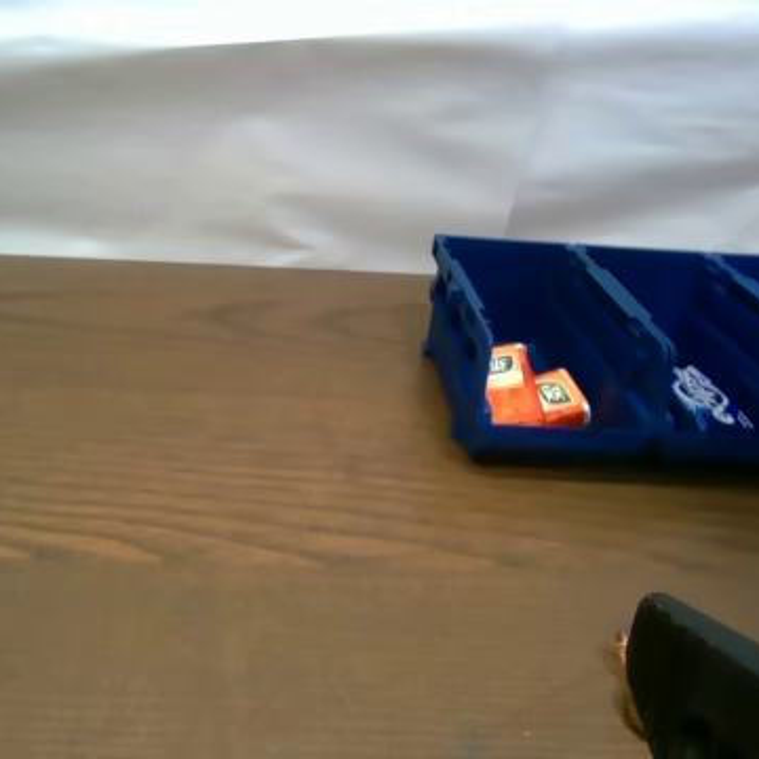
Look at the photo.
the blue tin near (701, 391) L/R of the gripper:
Right.
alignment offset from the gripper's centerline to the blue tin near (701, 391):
Right by 24.3 cm, down by 12.4 cm.
